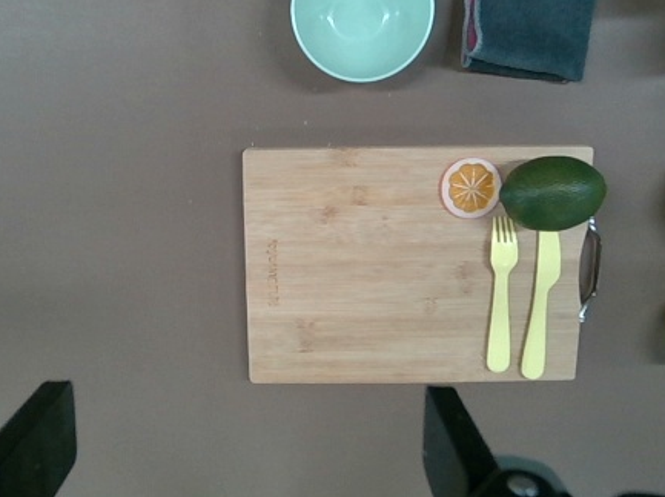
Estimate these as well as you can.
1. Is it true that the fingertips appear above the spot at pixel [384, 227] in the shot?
nope
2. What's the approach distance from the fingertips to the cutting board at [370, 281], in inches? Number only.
16.0
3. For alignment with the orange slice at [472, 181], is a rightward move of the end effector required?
yep
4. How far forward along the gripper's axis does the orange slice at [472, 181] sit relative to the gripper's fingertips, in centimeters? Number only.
39.3
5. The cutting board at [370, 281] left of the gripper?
nope
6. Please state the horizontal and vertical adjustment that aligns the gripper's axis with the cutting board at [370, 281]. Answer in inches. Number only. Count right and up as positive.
[3.5, -3.3]
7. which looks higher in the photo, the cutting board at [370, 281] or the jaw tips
the cutting board at [370, 281]
